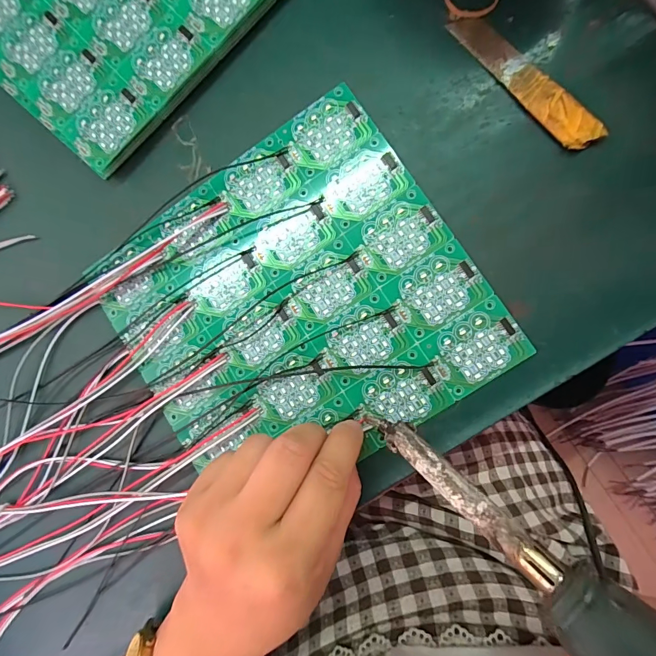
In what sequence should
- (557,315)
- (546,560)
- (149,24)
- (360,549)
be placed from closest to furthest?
(546,560) → (557,315) → (149,24) → (360,549)

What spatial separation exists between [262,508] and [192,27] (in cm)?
26.6

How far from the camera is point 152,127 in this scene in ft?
0.766

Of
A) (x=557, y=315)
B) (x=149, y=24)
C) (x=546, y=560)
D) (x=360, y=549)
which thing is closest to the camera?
(x=546, y=560)

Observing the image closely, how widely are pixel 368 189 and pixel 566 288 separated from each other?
12.1cm

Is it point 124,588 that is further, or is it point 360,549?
point 360,549

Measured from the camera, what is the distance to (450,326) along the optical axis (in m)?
0.211

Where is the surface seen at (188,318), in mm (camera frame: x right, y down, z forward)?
(-85, -6, 232)

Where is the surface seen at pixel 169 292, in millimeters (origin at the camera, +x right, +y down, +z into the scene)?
(-97, -22, 233)

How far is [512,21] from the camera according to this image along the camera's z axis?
21.5cm

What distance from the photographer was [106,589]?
235 millimetres

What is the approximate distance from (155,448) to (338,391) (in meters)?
0.119

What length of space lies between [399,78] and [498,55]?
0.055 metres

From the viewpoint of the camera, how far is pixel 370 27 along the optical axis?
226 mm

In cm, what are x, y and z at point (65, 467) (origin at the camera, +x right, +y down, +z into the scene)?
(-16.0, 8.5, 23.3)

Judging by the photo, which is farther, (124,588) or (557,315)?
(124,588)

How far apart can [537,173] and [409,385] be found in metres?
0.136

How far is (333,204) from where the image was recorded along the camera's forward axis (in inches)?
8.77

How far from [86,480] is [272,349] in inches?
5.69

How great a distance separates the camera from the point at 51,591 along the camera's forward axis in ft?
0.774

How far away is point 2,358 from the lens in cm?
24.5

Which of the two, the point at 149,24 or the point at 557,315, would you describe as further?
the point at 149,24

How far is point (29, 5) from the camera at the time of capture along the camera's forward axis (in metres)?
0.239
